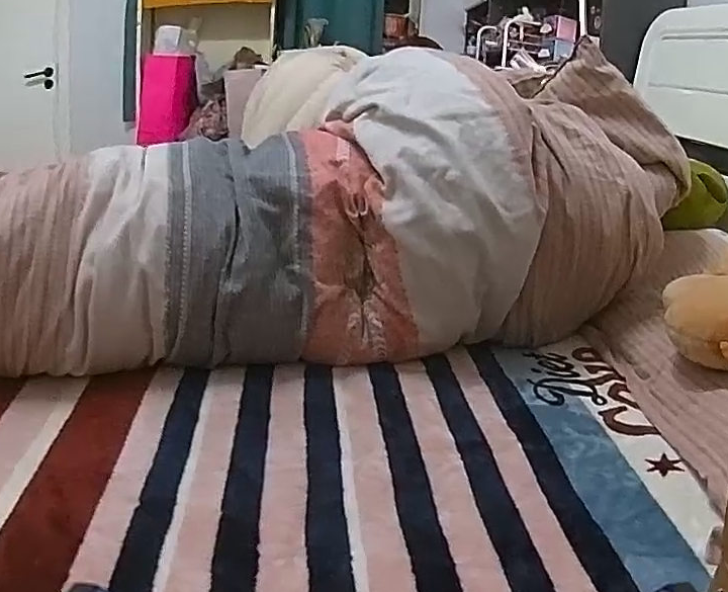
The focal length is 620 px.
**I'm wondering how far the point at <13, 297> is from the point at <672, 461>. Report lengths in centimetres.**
67.2 cm.

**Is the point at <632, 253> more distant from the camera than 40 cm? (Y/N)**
Y.

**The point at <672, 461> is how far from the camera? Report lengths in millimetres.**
522 mm.

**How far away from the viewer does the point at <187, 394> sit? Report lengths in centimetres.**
62.8 cm.

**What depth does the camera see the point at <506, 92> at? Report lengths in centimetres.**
65.3 cm.

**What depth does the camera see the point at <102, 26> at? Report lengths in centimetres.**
272.4 cm.

